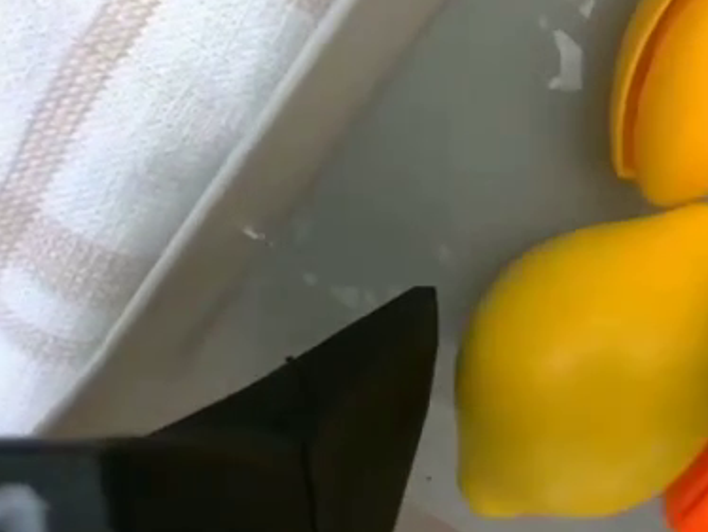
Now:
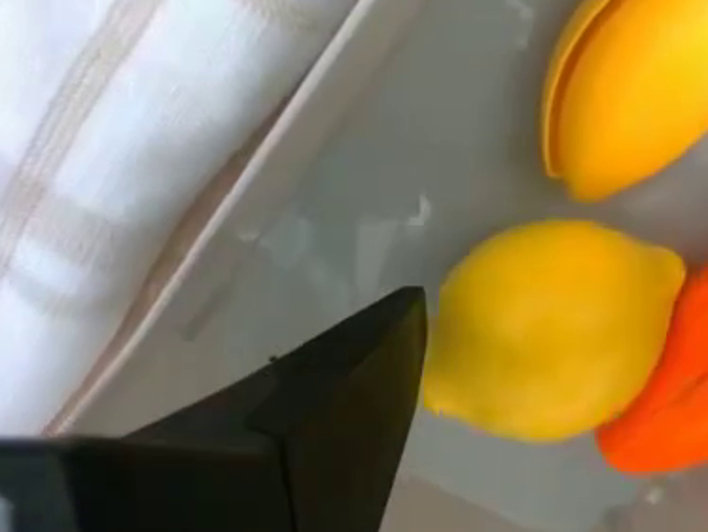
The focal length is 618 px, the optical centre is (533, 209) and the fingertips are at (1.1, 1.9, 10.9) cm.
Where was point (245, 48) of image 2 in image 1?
[267, 39]
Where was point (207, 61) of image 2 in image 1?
[222, 56]
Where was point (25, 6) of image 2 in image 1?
out of view
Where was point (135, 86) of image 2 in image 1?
[137, 86]
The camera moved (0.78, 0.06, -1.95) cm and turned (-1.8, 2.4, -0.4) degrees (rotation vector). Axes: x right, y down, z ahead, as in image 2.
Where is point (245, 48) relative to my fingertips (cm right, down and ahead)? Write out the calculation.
Match in image 1: (267, 39)
Lens distortion: small
Corrected for the turn = (267, 39) rotated by (1.8, -2.4, 0.4) degrees = (234, 12)
Disparity in y = 12 − 48 = -36 px
Pixels from centre = 12 − 209 = -197 px
Depth = (focal length × move down − pixels from centre × move ahead) ÷ disparity = (618 × 0.06 − (-197) × (-1.95)) ÷ (-36) = (37.08 − 384.15) ÷ (-36) = -347.07 ÷ (-36) = 9.6 cm
Right of the camera = (x − centre x) × depth ÷ focal length = (245 − 533) × 9.6 ÷ 618 = -4.5 cm
Down from the camera = (y − centre y) × depth ÷ focal length = (48 − 209) × 9.6 ÷ 618 = -2.5 cm
From the fingertips = (right, down, depth) − fingertips = (-4.5, -2.5, 9.6) − (1.1, 1.9, 10.9) = (-5.6, -4.4, -1.3) cm
Between the fingers? no
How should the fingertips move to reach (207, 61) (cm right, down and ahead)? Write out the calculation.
Match in image 1: (222, 56)
Lens distortion: small
Corrected for the turn = (222, 56) rotated by (1.8, -2.4, 0.4) degrees = (187, 29)
Disparity in y = 29 − 61 = -32 px
Pixels from centre = 29 − 209 = -180 px
Depth = (focal length × move down − pixels from centre × move ahead) ÷ disparity = (618 × 0.06 − (-180) × (-1.95)) ÷ (-32) = (37.08 − 351) ÷ (-32) = -313.92 ÷ (-32) = 9.8 cm
Right of the camera = (x − centre x) × depth ÷ focal length = (207 − 533) × 9.8 ÷ 618 = -5.2 cm
Down from the camera = (y − centre y) × depth ÷ focal length = (61 − 209) × 9.8 ÷ 618 = -2.3 cm
From the fingertips = (right, down, depth) − fingertips = (-5.2, -2.3, 9.8) − (1.1, 1.9, 10.9) = (-6.3, -4.2, -1.1) cm
Between the fingers? no
